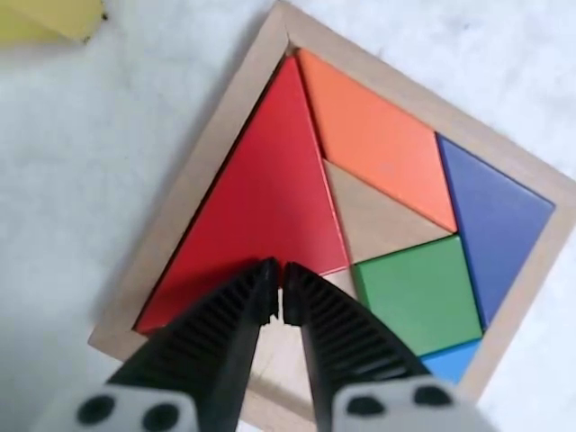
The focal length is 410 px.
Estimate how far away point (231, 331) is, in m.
0.10
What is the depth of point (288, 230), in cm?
12.7
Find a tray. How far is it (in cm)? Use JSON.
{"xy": [202, 175], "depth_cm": 12.6}
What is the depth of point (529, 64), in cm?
13.8
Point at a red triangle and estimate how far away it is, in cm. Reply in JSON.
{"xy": [262, 207], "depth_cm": 12.6}
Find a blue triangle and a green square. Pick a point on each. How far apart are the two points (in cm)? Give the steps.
Blue triangle: pixel (490, 217), depth ~ 13.2 cm
Green square: pixel (414, 288), depth ~ 13.1 cm
Offset across the image ~ 3.4 cm
Depth offset = 13.2 - 13.1 = 0.1 cm
Straight-line distance = sqrt(offset across the image**2 + depth offset**2) = sqrt(3.4**2 + 0.1**2) = 3.4 cm
